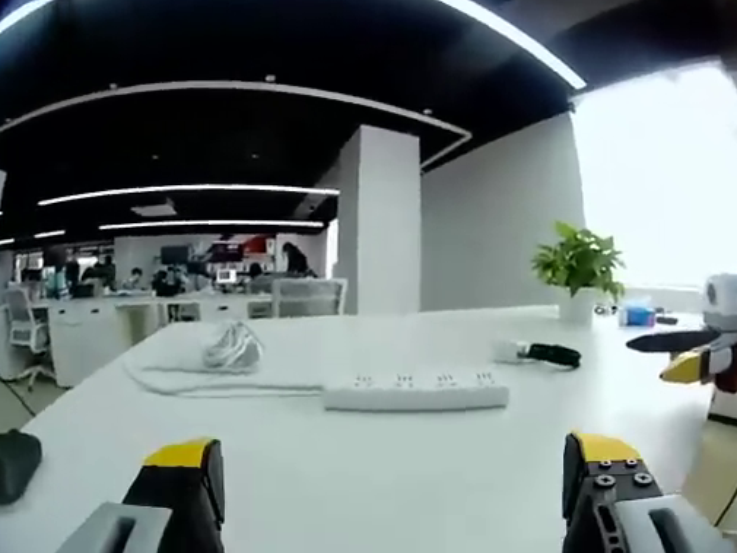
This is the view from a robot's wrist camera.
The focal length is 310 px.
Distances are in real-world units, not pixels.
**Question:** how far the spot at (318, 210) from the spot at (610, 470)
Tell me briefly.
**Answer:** About 213.3 in, straight-line.

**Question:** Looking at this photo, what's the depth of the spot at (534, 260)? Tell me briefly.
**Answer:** Depth: 44.4 in.

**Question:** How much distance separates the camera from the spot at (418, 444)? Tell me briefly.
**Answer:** Estimated at 9.1 in.

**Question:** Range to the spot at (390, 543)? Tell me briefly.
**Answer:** Around 4.7 in.

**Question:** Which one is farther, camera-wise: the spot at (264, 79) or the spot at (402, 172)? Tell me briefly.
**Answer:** The farther one is the spot at (402, 172).

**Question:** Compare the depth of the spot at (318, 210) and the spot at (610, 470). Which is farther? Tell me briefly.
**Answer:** The spot at (318, 210), I'd say.

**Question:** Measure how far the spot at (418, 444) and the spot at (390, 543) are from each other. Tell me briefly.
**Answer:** Looks like 4.6 in.

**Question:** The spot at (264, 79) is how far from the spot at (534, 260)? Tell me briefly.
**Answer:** ~106.9 in

